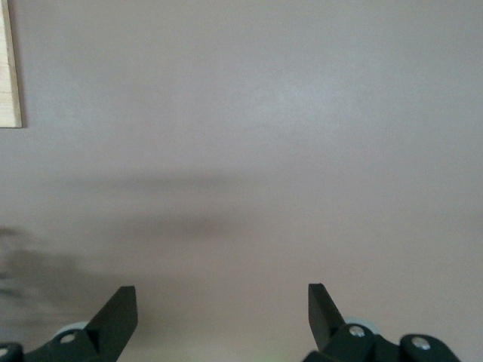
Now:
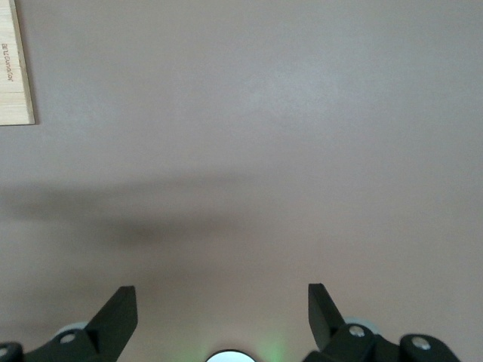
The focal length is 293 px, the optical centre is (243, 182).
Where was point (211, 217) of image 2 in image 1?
[209, 236]
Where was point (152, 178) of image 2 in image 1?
[147, 191]
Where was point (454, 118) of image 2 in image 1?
[472, 142]
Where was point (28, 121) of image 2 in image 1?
[14, 124]
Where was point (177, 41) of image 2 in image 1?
[182, 46]
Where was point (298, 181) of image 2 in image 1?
[304, 201]
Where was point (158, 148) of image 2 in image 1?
[155, 160]
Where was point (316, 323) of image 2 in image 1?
on the gripper
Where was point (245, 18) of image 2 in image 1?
[256, 26]
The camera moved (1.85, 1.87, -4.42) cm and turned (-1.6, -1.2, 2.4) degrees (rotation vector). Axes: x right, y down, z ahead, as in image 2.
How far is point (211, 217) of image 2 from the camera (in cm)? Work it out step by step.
In image 1: (209, 236)
Lens distortion: small
With the camera's turn undone = (209, 236) rotated by (1.6, 1.2, -2.4) degrees = (217, 229)
Shift in y = 229 - 217 = 12 px
Pixels from centre = 229 - 182 = 47 px
Depth = (focal length × move down - pixels from centre × move ahead) / shift = (293 × 1.87 - 47 × (-4.42)) / 12 = (547.91 - (-207.74)) / 12 = 755.65 / 12 = 63.0 cm
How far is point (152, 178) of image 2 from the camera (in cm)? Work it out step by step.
In image 1: (147, 191)
Lens distortion: small
With the camera's turn undone = (147, 191) rotated by (1.6, 1.2, -2.4) degrees = (154, 187)
Shift in y = 187 - 178 = 9 px, too small to triangulate
Estimated depth ≈ 62.8 cm
